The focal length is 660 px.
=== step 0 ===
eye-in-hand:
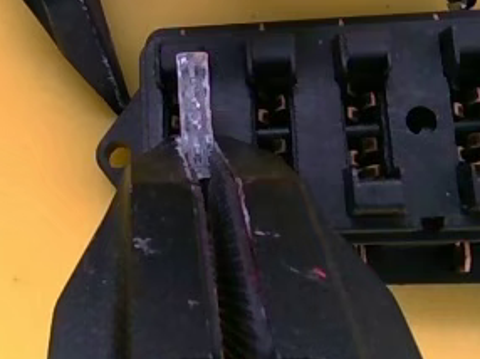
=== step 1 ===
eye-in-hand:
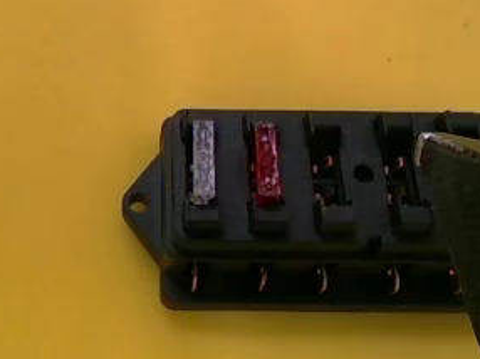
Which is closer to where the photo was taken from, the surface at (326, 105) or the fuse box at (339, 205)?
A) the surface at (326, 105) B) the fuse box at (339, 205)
B)
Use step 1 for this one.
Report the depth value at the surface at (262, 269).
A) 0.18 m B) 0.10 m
A)
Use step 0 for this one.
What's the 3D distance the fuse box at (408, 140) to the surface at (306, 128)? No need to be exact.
0.02 m.
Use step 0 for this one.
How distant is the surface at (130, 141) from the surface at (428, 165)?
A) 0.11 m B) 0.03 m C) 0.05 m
C)
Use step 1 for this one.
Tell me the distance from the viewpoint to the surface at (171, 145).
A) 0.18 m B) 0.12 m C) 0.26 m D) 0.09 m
A)
